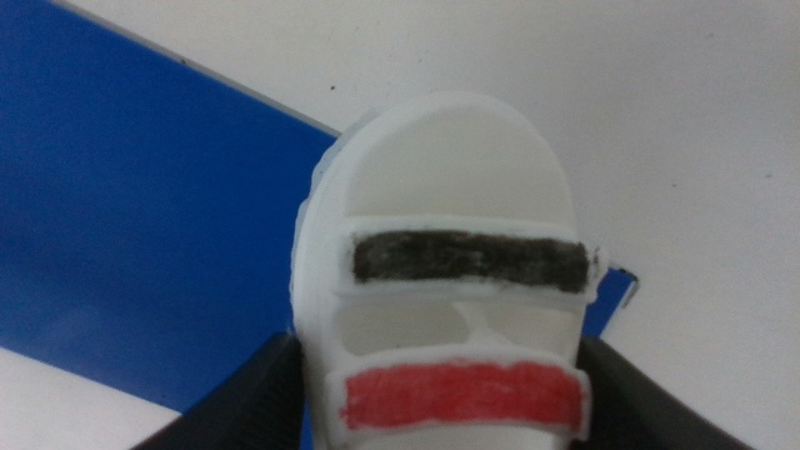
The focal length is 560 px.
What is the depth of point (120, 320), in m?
0.178
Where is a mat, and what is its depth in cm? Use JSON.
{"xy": [113, 214], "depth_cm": 17.3}
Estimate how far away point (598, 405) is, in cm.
9.8
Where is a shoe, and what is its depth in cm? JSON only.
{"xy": [451, 188], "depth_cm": 10.2}
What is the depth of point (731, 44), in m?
0.175
